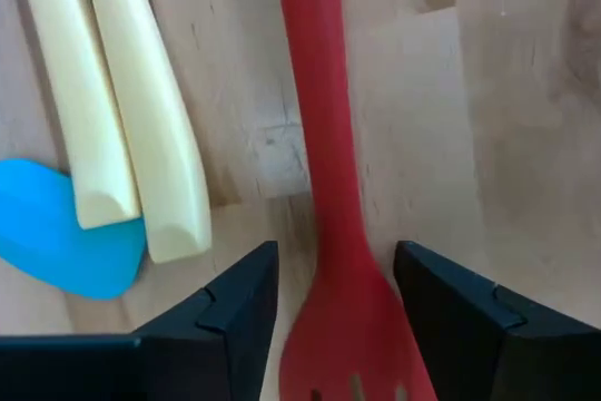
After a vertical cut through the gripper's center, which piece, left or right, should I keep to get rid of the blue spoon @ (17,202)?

right

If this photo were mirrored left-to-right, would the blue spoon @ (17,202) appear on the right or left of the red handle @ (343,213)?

right

